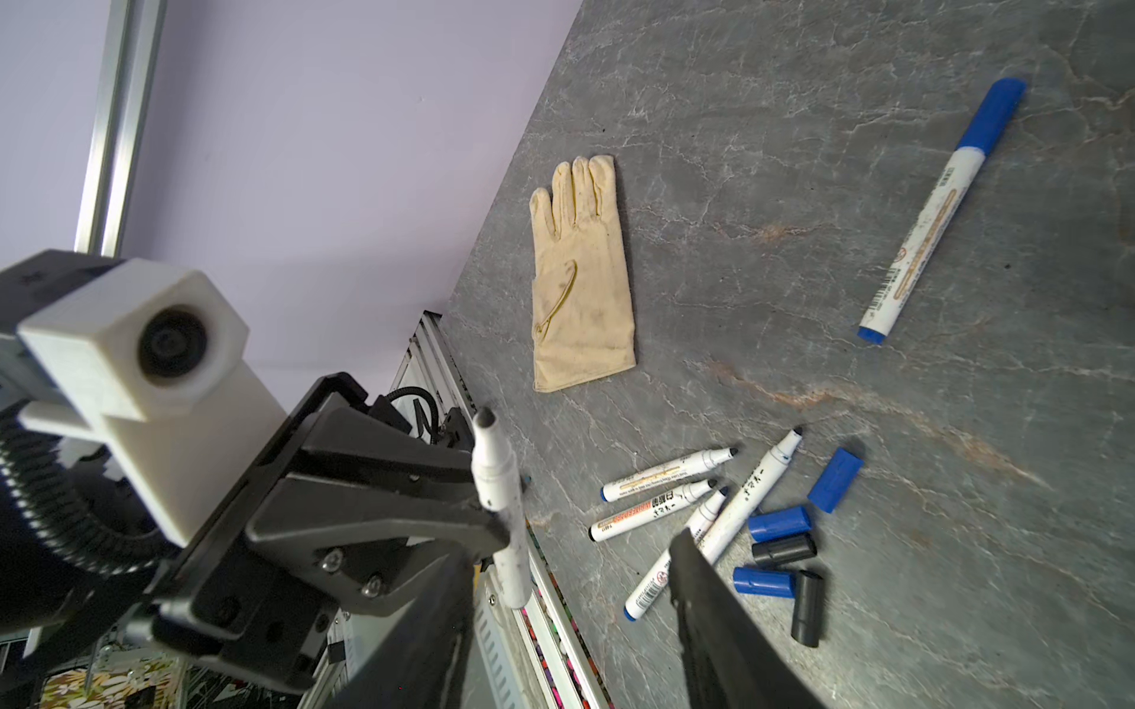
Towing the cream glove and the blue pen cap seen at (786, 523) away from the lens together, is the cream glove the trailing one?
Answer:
no
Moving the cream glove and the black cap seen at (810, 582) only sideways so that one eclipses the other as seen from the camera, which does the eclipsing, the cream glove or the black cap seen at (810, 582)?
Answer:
the black cap
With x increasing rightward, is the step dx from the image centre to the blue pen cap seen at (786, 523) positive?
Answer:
yes
